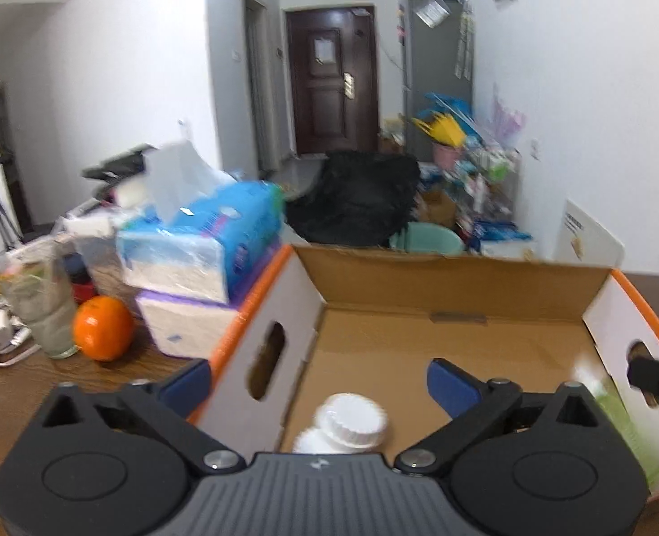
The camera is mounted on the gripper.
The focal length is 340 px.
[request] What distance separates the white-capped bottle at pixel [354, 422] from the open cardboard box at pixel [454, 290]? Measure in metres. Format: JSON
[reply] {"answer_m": 0.17}
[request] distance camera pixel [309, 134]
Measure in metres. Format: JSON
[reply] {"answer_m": 4.35}
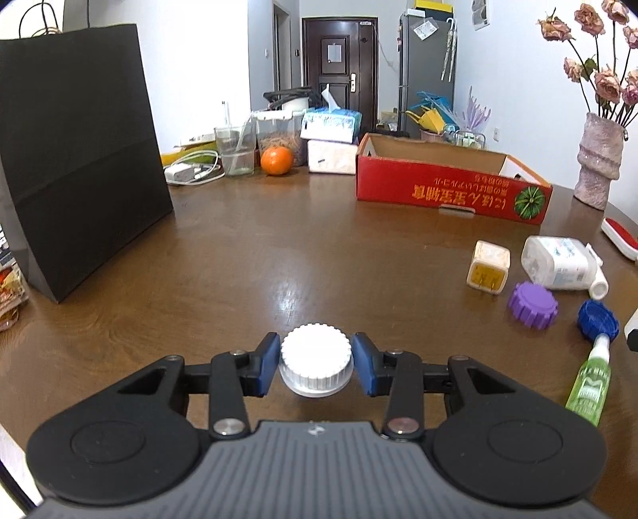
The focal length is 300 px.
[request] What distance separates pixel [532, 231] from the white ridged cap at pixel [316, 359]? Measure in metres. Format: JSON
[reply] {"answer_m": 0.43}
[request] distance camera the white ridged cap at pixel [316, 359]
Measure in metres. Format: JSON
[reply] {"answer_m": 0.14}
